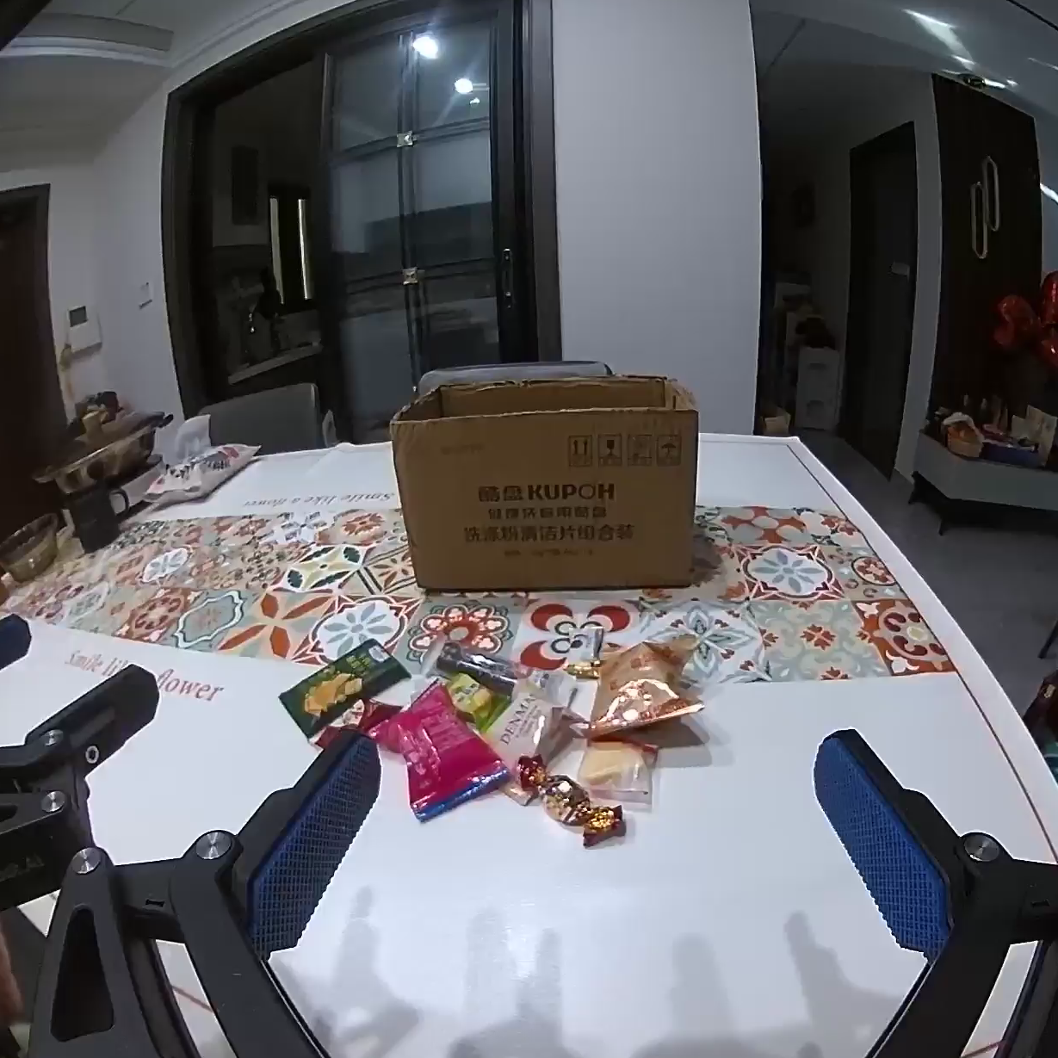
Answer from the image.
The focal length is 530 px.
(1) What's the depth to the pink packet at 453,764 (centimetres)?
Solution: 26.9 centimetres
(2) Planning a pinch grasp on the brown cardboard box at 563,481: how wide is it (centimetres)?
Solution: 22.7 centimetres
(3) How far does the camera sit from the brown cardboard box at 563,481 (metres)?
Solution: 0.390 metres
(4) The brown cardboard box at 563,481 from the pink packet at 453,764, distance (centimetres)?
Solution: 21.7 centimetres
